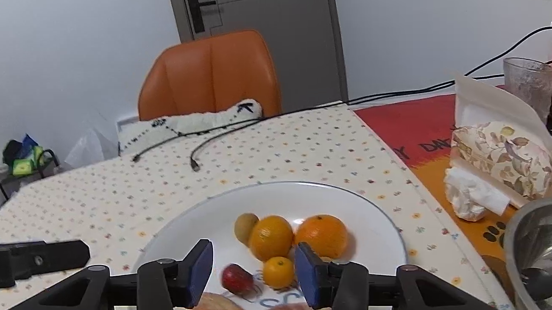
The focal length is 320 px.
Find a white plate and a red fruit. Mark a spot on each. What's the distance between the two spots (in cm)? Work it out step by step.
White plate: at (378, 250), depth ≈ 21.9 cm
Red fruit: at (237, 280), depth ≈ 22.7 cm
Gap across the image ≈ 10.8 cm
Depth gap = 22.7 − 21.9 = 0.8 cm
Total distance = √(gap across the image² + depth gap²) = √(10.8² + 0.8²) = 10.8 cm
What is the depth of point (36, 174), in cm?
162.8
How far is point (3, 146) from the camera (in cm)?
169.5
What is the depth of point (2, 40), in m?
1.397
